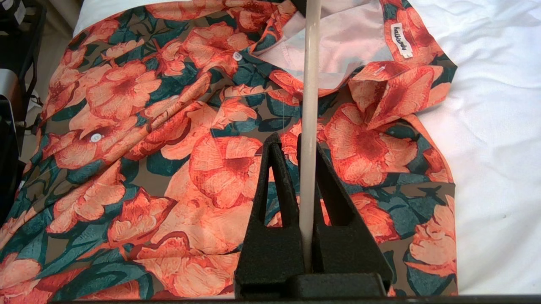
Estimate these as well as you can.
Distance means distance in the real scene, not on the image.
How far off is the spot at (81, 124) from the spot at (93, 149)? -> About 5.3 centimeters.
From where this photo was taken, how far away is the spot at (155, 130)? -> About 31.4 centimeters.
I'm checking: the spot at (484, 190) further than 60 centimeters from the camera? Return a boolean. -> False
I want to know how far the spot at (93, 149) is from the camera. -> About 32.4 centimeters.
